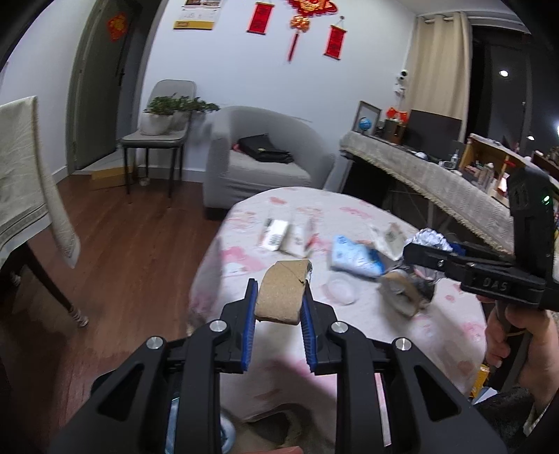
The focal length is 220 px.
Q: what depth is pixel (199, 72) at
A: ~118.3 cm.
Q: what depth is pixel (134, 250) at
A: ~85.6 cm.
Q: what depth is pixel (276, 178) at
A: ~113.2 cm.
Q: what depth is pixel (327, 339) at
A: ~7.3 cm.
